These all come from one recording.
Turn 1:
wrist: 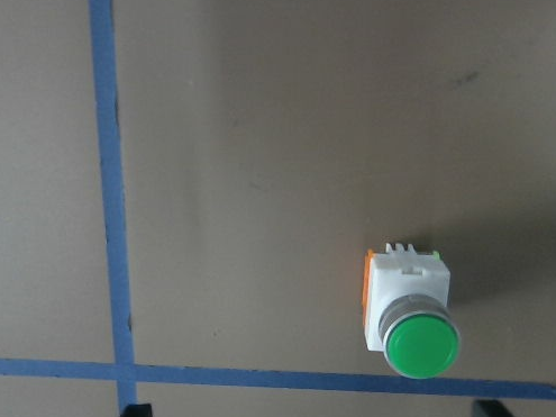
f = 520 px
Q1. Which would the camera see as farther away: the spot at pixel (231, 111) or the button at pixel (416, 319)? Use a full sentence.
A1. Seen from the camera, of the spot at pixel (231, 111) and the button at pixel (416, 319) the further one is the spot at pixel (231, 111).

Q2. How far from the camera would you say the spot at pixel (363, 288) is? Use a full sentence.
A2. In this image, the depth of the spot at pixel (363, 288) is roughly 24.5 cm.

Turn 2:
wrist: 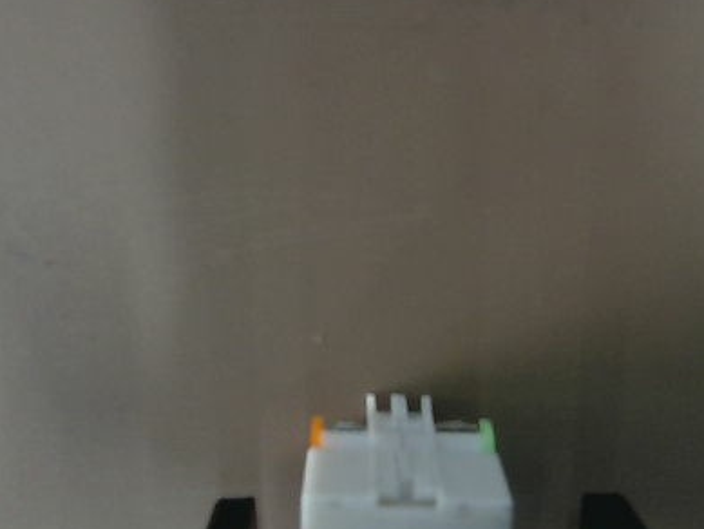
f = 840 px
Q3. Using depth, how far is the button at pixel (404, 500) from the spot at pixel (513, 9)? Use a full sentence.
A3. distance from the button at pixel (404, 500) to the spot at pixel (513, 9) is roughly 7.7 cm

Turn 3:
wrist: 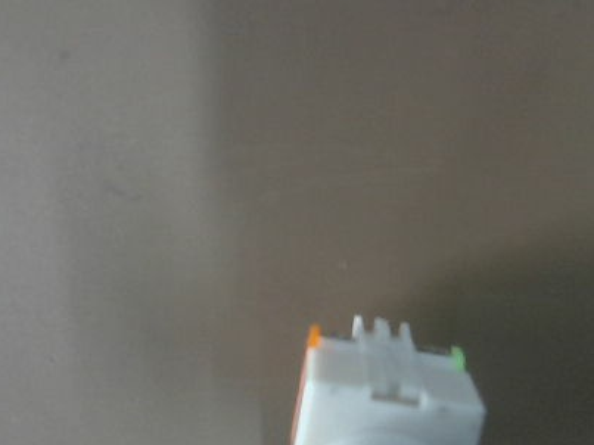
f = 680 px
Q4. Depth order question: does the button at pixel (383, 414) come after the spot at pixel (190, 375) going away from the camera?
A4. No

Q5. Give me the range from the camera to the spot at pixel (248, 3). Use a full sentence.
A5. From the viewpoint of this photo, the spot at pixel (248, 3) is 14.0 cm away.

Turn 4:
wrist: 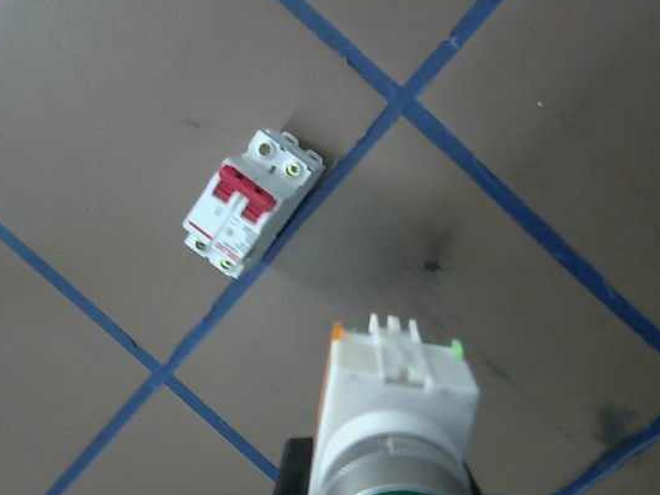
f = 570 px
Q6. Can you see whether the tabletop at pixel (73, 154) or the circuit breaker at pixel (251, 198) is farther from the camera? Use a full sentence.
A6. For the tabletop at pixel (73, 154) versus the circuit breaker at pixel (251, 198), the deeper object is the tabletop.

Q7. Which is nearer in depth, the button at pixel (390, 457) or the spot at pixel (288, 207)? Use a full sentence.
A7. Comparing how far the button at pixel (390, 457) and the spot at pixel (288, 207) are from the camera, the nearer is the button at pixel (390, 457).

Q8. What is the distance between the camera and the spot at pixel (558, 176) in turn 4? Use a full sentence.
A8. The picture puts the spot at pixel (558, 176) in turn 4 at a depth of 31.5 cm.

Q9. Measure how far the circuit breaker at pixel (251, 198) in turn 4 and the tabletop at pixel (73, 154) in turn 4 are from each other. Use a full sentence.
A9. The estimated distance from the tabletop at pixel (73, 154) in turn 4 to the circuit breaker at pixel (251, 198) in turn 4 is 15.7 cm.

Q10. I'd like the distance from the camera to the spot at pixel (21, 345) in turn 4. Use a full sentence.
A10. Seen from the camera, the spot at pixel (21, 345) in turn 4 lies at a depth of 40.2 cm.

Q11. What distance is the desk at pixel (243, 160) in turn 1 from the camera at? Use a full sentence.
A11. From where the picture was taken, the desk at pixel (243, 160) in turn 1 is about 23.3 cm away.

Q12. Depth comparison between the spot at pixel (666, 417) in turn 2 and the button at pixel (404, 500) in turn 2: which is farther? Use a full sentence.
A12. Depth comparison of the spot at pixel (666, 417) in turn 2 and the button at pixel (404, 500) in turn 2: the farther is the spot at pixel (666, 417) in turn 2.

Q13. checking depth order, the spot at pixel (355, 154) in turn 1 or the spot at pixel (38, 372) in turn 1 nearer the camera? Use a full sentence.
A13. Looking at the spot at pixel (355, 154) in turn 1 and the spot at pixel (38, 372) in turn 1, what sits nearer the lens is the spot at pixel (355, 154) in turn 1.

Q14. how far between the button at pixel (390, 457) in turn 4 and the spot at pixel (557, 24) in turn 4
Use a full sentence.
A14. The estimated distance from the spot at pixel (557, 24) in turn 4 to the button at pixel (390, 457) in turn 4 is 26.4 cm.

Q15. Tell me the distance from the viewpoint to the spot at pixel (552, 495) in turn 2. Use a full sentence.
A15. As far as I can tell, the spot at pixel (552, 495) in turn 2 is 15.7 cm from the camera.

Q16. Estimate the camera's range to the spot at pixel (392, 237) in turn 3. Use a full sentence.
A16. The depth of the spot at pixel (392, 237) in turn 3 is 15.1 cm.

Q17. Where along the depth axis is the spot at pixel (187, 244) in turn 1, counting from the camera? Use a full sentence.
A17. The spot at pixel (187, 244) in turn 1 is at a depth of 24.4 cm.

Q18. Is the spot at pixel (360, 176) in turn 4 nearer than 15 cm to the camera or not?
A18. No

